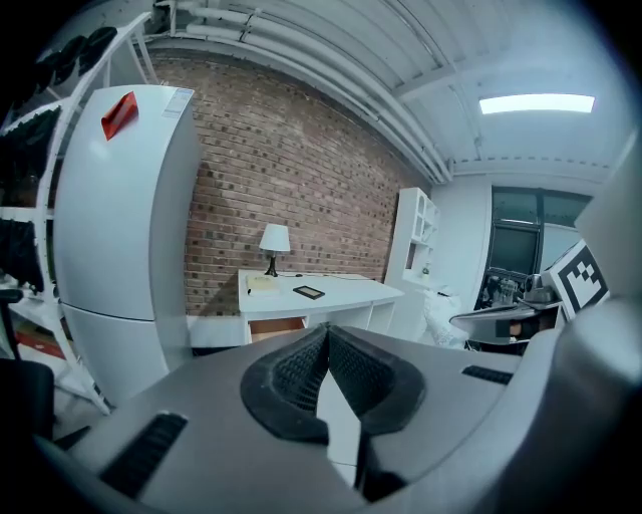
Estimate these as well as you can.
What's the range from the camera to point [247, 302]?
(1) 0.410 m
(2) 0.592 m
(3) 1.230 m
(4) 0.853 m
(2) 0.592 m
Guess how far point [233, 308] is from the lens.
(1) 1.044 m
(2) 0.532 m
(1) 1.044 m
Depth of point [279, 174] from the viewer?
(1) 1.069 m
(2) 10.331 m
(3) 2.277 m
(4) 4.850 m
(1) 1.069 m
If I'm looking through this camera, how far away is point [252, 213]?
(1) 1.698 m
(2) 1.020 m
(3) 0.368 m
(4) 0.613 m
(2) 1.020 m
